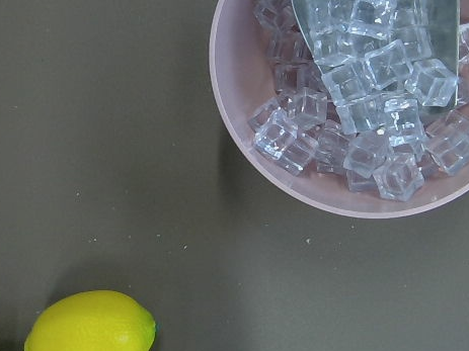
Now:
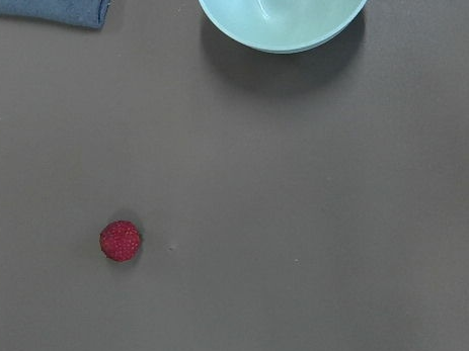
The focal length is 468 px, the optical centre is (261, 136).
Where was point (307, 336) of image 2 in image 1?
[24, 174]
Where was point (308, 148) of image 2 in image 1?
[30, 2]
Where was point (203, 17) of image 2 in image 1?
out of view
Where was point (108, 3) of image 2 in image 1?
out of view
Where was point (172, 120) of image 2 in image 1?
out of view
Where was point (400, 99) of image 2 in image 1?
out of view
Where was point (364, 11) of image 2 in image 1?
out of view
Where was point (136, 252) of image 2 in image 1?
out of view
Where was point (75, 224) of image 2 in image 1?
out of view
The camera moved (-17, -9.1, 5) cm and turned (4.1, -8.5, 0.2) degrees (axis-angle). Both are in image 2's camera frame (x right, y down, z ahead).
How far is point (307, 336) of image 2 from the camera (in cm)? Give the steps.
In image 1: (24, 174)
Lens distortion: small
With the camera's turn undone = (24, 174) rotated by (-4.1, 8.5, -0.2) degrees = (104, 205)
Shift in x = 104 - 307 = -203 px
Pixels from centre = 104 - 261 = -157 px
Depth = (focal length × move right - pixels from centre × move ahead) / shift = (468 × (-17) - (-157) × 5) / (-203) = (-7956 - (-785)) / (-203) = -7171 / (-203) = 35.3 cm
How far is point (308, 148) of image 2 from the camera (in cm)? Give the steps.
In image 1: (30, 2)
Lens distortion: small
With the camera's turn undone = (30, 2) rotated by (-4.1, 8.5, -0.2) degrees = (114, 45)
Shift in x = 114 - 308 = -194 px
Pixels from centre = 114 - 261 = -147 px
Depth = (focal length × move right - pixels from centre × move ahead) / shift = (468 × (-17) - (-147) × 5) / (-194) = (-7956 - (-735)) / (-194) = -7221 / (-194) = 37.2 cm
